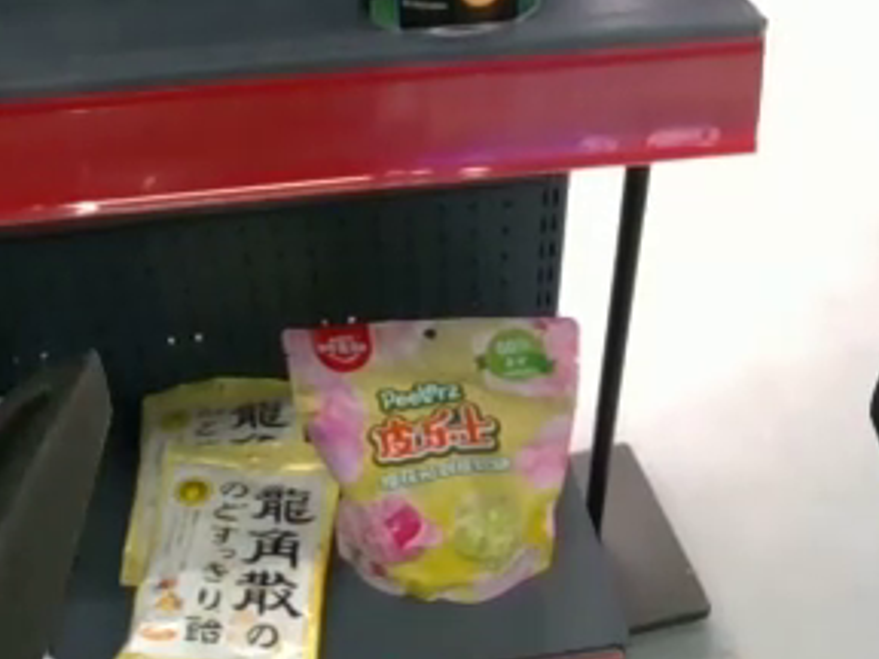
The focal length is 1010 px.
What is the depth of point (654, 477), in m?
1.516
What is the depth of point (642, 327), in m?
1.734
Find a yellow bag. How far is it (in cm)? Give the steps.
Pixel: (239, 562)
Opposite edges: (154, 553), (324, 574)
Size in the image = √((324 − 154)² + (574 − 553)²) = 171 px
Real size ≈ 11.9 cm
Distance from the camera = focal length × real size ÷ size in the image = 1010 × 11.9 ÷ 171 = 70.3 cm
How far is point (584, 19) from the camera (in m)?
0.355
